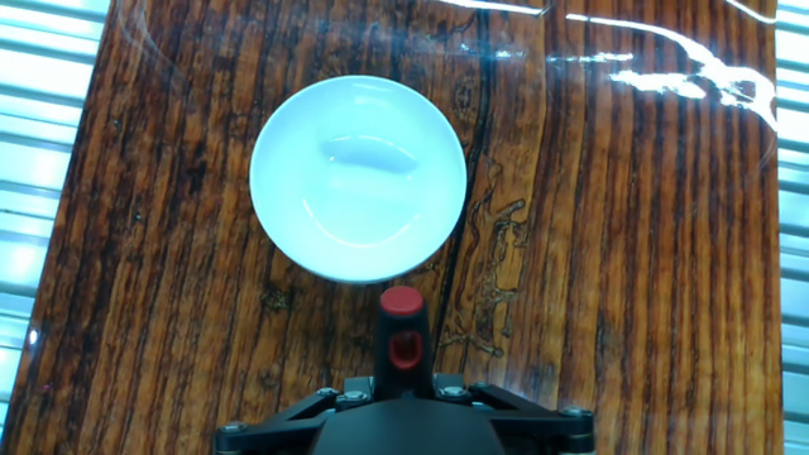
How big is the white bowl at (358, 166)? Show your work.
Physical span ≈ 15.3 cm
Edges: (283, 103), (431, 251)
Span in the image = √((431 − 283)² + (251 − 103)²) = 209 px
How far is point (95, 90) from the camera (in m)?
0.48
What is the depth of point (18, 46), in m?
0.49
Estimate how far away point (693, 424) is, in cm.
46.2
